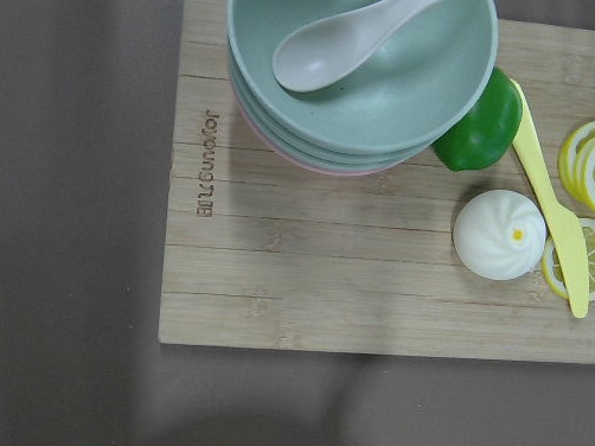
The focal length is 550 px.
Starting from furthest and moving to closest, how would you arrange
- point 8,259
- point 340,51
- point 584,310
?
1. point 584,310
2. point 8,259
3. point 340,51

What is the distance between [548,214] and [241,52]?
24.2 centimetres

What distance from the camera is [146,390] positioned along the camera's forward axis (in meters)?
0.360

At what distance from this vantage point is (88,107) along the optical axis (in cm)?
36.4

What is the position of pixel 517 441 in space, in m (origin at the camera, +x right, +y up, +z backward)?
(0.156, -0.155, -0.387)

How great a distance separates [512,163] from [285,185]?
16.2 centimetres

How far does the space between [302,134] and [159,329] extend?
171mm

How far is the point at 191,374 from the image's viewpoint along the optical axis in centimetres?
36.4

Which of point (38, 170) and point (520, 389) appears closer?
point (38, 170)

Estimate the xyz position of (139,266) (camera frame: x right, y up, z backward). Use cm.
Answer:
(-10.5, -2.9, -36.3)

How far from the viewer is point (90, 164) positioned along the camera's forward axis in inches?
14.27

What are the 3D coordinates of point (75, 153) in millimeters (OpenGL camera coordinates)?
(-147, 46, -362)

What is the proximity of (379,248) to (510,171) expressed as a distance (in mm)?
108

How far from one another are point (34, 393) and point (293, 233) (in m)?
0.197

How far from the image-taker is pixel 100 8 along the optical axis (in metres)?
0.369

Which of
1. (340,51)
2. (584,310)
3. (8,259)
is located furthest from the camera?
(584,310)

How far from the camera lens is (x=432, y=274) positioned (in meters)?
0.376

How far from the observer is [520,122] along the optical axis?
381 millimetres

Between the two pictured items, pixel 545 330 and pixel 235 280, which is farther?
pixel 545 330

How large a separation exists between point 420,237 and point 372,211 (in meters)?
0.038

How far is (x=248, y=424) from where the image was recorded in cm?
36.6

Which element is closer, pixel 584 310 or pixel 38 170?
pixel 38 170

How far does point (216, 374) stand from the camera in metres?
0.365
